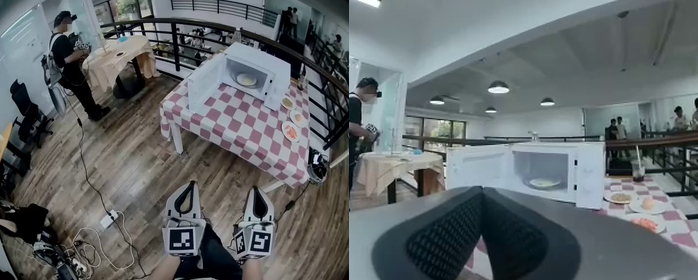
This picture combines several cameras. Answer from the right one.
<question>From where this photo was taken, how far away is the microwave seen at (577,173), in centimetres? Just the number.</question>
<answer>70.5</answer>
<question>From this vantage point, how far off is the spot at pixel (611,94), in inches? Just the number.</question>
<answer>166.9</answer>
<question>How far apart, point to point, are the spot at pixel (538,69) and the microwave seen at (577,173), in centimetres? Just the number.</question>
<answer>396.5</answer>
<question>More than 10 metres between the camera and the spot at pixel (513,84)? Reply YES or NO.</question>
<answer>NO.</answer>
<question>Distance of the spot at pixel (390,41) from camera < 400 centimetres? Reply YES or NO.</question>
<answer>YES.</answer>
